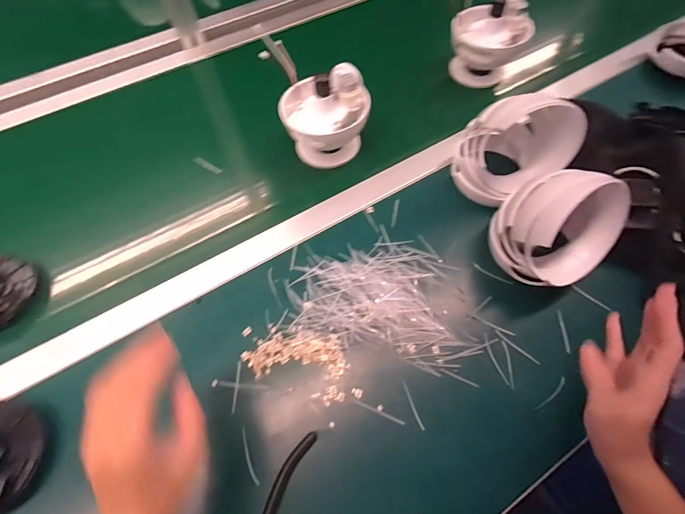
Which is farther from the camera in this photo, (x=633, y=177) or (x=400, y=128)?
(x=400, y=128)

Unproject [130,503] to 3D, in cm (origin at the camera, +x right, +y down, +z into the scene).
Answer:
(-12.9, 15.1, 21.0)

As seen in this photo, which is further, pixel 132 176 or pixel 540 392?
pixel 132 176

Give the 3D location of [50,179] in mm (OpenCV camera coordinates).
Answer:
(-683, -180, 808)

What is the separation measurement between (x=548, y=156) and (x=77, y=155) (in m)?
1.001

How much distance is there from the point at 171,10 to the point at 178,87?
1.189 feet

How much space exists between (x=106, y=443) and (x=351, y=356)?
8.98 inches

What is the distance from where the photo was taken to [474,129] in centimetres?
43.1

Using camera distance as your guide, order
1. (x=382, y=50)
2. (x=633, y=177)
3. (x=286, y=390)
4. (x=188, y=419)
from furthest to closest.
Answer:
(x=382, y=50) → (x=633, y=177) → (x=286, y=390) → (x=188, y=419)

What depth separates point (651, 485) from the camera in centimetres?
27.5

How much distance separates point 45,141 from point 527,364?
1035 mm

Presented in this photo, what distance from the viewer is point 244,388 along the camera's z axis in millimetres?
363

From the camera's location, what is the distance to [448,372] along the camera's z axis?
1.215 ft

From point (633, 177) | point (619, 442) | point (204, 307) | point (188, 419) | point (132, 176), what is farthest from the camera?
point (132, 176)

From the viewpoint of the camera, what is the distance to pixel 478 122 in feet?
1.390

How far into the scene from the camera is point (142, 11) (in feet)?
2.986

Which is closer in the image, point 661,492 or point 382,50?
point 661,492

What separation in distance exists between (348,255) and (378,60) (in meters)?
0.607

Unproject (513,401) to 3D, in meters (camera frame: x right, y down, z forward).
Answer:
(0.178, 0.151, 0.361)

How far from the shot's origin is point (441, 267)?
1.418ft

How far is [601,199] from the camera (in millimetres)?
357

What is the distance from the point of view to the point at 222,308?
1.323 ft

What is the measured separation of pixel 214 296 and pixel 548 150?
1.505 feet
